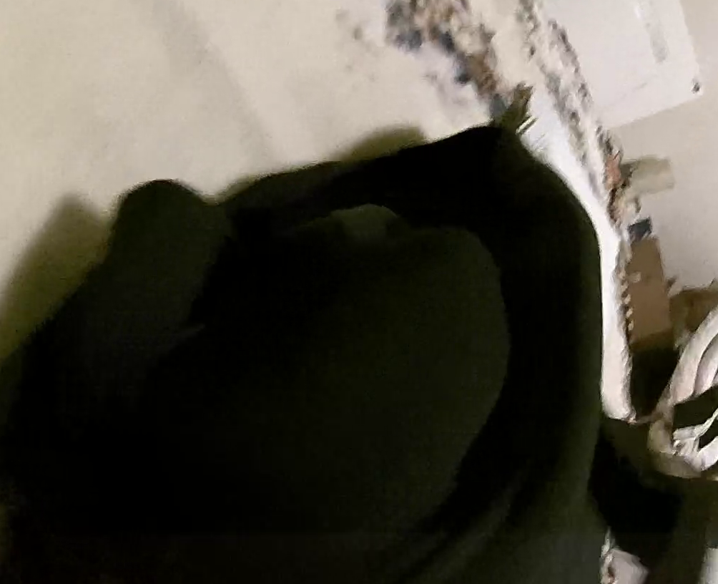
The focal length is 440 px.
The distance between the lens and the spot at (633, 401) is 155 centimetres.
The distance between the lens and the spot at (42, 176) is 8 centimetres.
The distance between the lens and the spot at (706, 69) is 106 centimetres.
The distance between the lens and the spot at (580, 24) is 112 centimetres.
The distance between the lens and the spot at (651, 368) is 157 centimetres.
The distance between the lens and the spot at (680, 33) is 101 centimetres.
